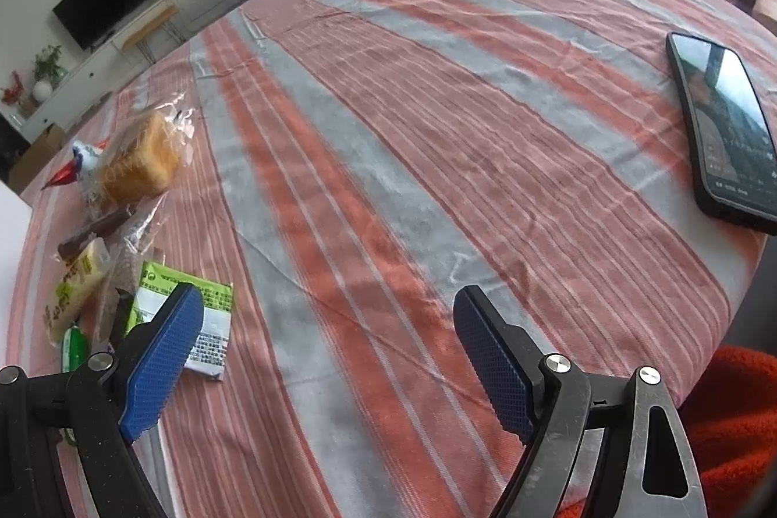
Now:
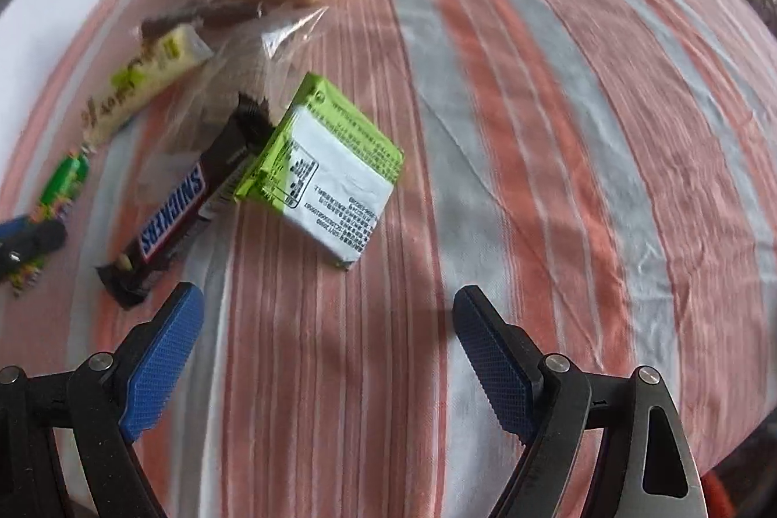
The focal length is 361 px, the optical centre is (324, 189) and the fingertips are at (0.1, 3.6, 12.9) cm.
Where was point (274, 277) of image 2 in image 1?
[182, 400]
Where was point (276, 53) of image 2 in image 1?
[140, 246]
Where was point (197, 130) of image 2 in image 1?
[108, 320]
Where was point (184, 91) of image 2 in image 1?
[98, 293]
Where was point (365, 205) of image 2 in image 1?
[211, 333]
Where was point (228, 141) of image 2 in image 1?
[120, 321]
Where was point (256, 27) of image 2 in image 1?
[130, 226]
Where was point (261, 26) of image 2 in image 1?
[133, 224]
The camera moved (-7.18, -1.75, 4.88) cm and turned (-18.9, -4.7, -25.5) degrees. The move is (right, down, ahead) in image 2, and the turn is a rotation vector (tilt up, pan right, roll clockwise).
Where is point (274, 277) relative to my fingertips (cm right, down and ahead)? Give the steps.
In image 1: (182, 400)
Lens distortion: too large to triangulate
Depth ≈ 13.8 cm
Right of the camera ≈ -2.0 cm
Down from the camera ≈ 3.5 cm
From the fingertips = (right, down, depth) − fingertips = (-2.0, 3.5, 13.8) − (0.1, 3.6, 12.9) = (-2.1, -0.1, 0.9) cm
Would closing now pinch that exact spot? maybe
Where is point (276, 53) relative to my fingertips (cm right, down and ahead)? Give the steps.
In image 1: (140, 246)
Lens distortion: too large to triangulate
Depth ≈ 16.8 cm
Right of the camera ≈ -2.4 cm
Down from the camera ≈ -6.7 cm
From the fingertips = (right, down, depth) − fingertips = (-2.4, -6.7, 16.8) − (0.1, 3.6, 12.9) = (-2.5, -10.3, 3.9) cm
Would closing now pinch that exact spot? no
